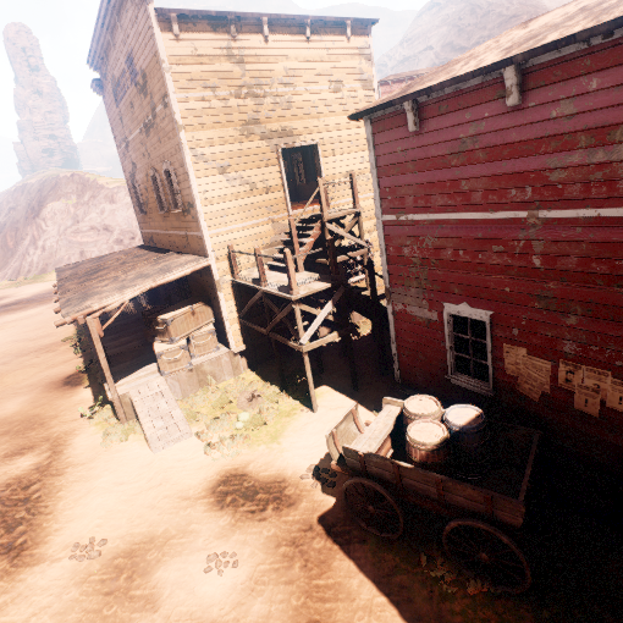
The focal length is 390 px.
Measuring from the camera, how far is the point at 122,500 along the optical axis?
8814 millimetres

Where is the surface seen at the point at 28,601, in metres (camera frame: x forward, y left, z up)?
(6.85, 4.94, -5.02)

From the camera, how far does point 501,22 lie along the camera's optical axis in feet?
209

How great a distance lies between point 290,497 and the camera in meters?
8.20

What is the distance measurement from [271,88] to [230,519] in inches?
481

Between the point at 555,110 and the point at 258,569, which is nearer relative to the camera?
the point at 555,110

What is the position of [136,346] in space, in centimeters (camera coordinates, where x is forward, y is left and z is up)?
(1521, 697, -135)

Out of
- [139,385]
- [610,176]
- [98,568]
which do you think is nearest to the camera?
[610,176]

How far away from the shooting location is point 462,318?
27.1 feet

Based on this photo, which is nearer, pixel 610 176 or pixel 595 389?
pixel 610 176

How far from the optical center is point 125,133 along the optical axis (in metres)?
16.4

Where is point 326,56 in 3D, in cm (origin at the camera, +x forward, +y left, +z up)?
(1324, -51, 894)

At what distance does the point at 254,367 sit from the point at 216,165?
6.79 meters

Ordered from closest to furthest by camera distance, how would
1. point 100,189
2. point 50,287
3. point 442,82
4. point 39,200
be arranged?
1. point 442,82
2. point 50,287
3. point 100,189
4. point 39,200

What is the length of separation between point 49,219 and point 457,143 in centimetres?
6103

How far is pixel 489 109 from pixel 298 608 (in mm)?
8007

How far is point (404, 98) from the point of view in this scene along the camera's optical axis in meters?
6.59

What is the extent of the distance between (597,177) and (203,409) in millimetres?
10778

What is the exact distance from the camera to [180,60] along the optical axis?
10616mm

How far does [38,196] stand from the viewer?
2323 inches

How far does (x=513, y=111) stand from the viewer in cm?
556

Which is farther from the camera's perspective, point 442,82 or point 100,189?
point 100,189

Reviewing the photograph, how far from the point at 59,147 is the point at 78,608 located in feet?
297
